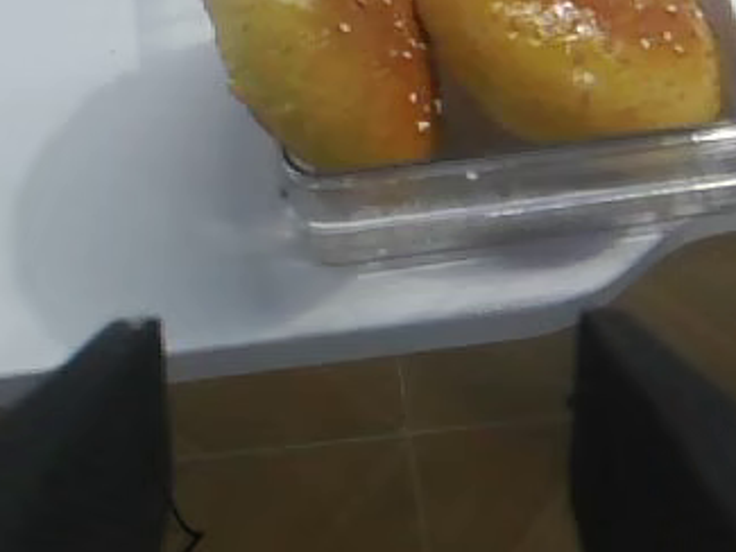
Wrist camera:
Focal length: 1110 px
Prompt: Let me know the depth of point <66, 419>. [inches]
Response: 3.7

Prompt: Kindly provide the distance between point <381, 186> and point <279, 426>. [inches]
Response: 35.7

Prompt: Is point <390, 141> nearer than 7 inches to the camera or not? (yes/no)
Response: no

